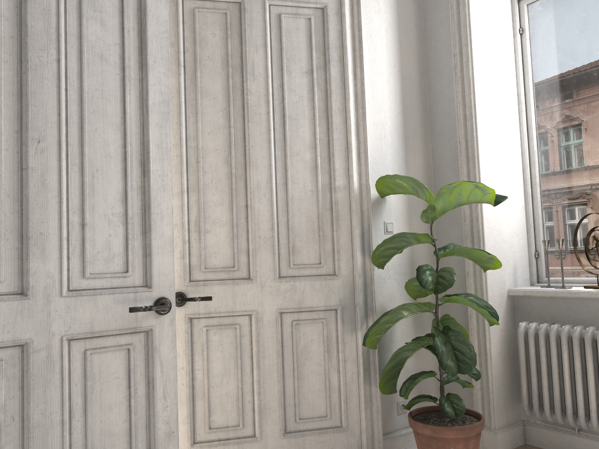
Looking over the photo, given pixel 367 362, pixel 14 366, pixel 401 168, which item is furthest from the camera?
pixel 401 168

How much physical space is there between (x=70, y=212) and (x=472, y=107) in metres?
2.35

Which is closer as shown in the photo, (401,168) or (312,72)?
(312,72)

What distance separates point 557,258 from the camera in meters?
3.26

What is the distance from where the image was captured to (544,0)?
3.34m

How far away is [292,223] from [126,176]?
3.28 ft

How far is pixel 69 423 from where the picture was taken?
208 centimetres

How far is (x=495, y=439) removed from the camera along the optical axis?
302cm

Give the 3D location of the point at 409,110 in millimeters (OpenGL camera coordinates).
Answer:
(709, 764, -3352)

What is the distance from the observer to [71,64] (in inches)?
86.3

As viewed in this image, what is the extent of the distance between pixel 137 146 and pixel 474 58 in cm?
211

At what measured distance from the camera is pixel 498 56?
3.34 m

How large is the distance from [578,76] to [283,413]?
8.72ft

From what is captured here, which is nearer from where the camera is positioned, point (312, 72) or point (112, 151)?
point (112, 151)

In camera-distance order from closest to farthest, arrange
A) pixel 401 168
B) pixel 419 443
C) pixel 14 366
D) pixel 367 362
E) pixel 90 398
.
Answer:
1. pixel 14 366
2. pixel 90 398
3. pixel 419 443
4. pixel 367 362
5. pixel 401 168

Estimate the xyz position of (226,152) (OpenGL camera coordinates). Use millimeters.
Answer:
(-410, 429, -2899)

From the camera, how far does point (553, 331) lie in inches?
113

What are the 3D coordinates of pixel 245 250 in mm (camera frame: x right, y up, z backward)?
(-297, -120, -2880)

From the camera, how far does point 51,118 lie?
6.93 ft

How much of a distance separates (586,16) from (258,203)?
2280mm

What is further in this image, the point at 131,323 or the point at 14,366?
the point at 131,323

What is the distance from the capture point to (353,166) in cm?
301

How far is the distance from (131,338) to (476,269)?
202cm
